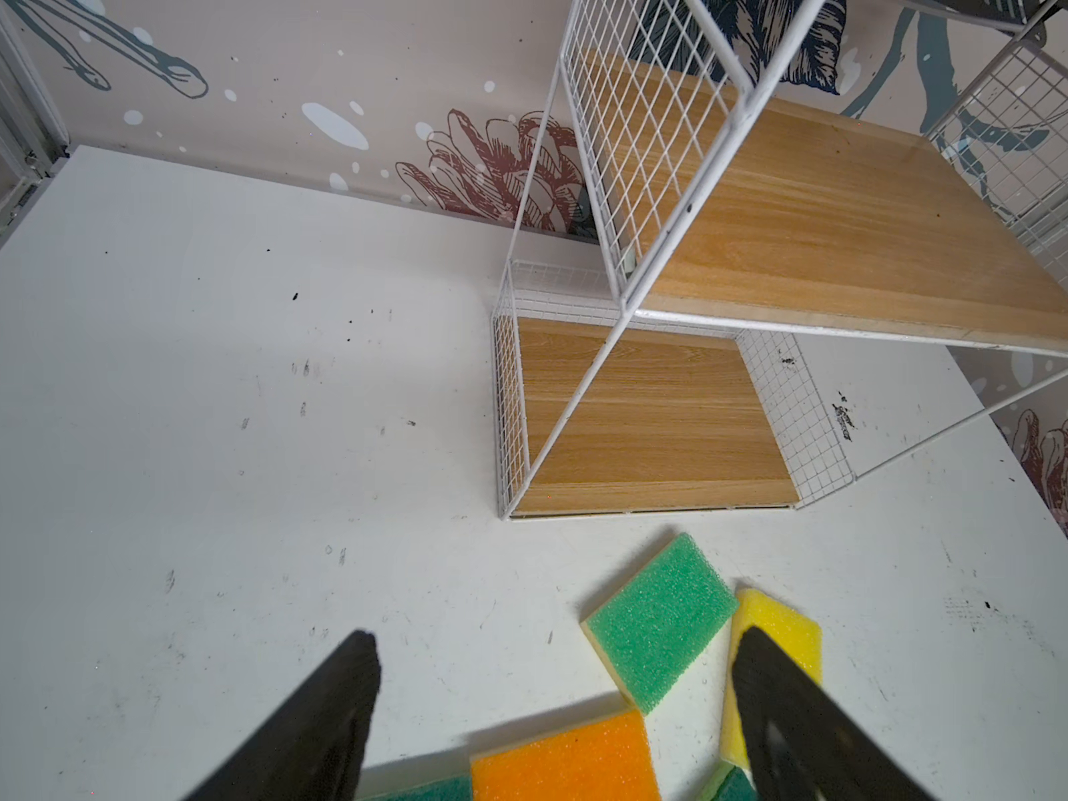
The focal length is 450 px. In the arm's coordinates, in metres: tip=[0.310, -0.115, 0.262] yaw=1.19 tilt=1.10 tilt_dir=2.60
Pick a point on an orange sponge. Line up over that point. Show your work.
Orange sponge: at (589, 763)
Spot straight below the gripper: (436, 704)
Gap right in the image ≈ 0.097 m
Gap up in the image ≈ -0.030 m
Image right, in the arm's axes = (cos(yaw), sin(yaw)) = (cos(1.19), sin(1.19)) = (0.372, 0.928)
Image up, in the arm's axes = (-sin(yaw), cos(yaw)) = (-0.928, 0.372)
Move = gap right × image right + gap up × image up = 0.097 × (0.372, 0.928) + (-0.030) × (-0.928, 0.372) = (0.064, 0.079) m
Target = tip + move = (0.310, -0.115) + (0.064, 0.079) = (0.374, -0.036) m
Length of the move = √(0.064² + 0.079²) = 0.102 m
Lined up to begin with (within 0.02 m)? 0.102 ≥ 0.02, so no
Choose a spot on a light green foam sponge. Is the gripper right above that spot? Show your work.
Light green foam sponge: at (651, 629)
Spot straight below the gripper: (436, 704)
Gap right in the image ≈ 0.150 m
Gap up in the image ≈ 0.043 m
Image right, in the arm's axes = (cos(yaw), sin(yaw)) = (cos(1.19), sin(1.19)) = (0.372, 0.928)
Image up, in the arm's axes = (-sin(yaw), cos(yaw)) = (-0.928, 0.372)
Move = gap right × image right + gap up × image up = 0.150 × (0.372, 0.928) + 0.043 × (-0.928, 0.372) = (0.016, 0.155) m
Target = tip + move = (0.310, -0.115) + (0.016, 0.155) = (0.326, 0.040) m
Length of the move = √(0.016² + 0.155²) = 0.156 m
Lined up (within 0.02 m)? 0.156 ≥ 0.02, so no
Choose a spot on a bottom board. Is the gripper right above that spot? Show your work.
Bottom board: at (665, 440)
Spot straight below the gripper: (436, 704)
Gap right in the image ≈ 0.188 m
Gap up in the image ≈ 0.198 m
Image right, in the arm's axes = (cos(yaw), sin(yaw)) = (cos(1.19), sin(1.19)) = (0.372, 0.928)
Image up, in the arm's axes = (-sin(yaw), cos(yaw)) = (-0.928, 0.372)
Move = gap right × image right + gap up × image up = 0.188 × (0.372, 0.928) + 0.198 × (-0.928, 0.372) = (-0.114, 0.248) m
Target = tip + move = (0.310, -0.115) + (-0.114, 0.248) = (0.196, 0.133) m
Length of the move = √((-0.114)² + 0.248²) = 0.273 m
Lined up (within 0.02 m)? 0.273 ≥ 0.02, so no
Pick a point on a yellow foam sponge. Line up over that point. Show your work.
Yellow foam sponge: at (798, 635)
Spot straight below the gripper: (436, 704)
Gap right in the image ≈ 0.281 m
Gap up in the image ≈ 0.043 m
Image right, in the arm's axes = (cos(yaw), sin(yaw)) = (cos(1.19), sin(1.19)) = (0.372, 0.928)
Image up, in the arm's axes = (-sin(yaw), cos(yaw)) = (-0.928, 0.372)
Move = gap right × image right + gap up × image up = 0.281 × (0.372, 0.928) + 0.043 × (-0.928, 0.372) = (0.065, 0.277) m
Target = tip + move = (0.310, -0.115) + (0.065, 0.277) = (0.375, 0.162) m
Length of the move = √(0.065² + 0.277²) = 0.285 m
Lined up to begin with (within 0.02 m)? 0.285 ≥ 0.02, so no
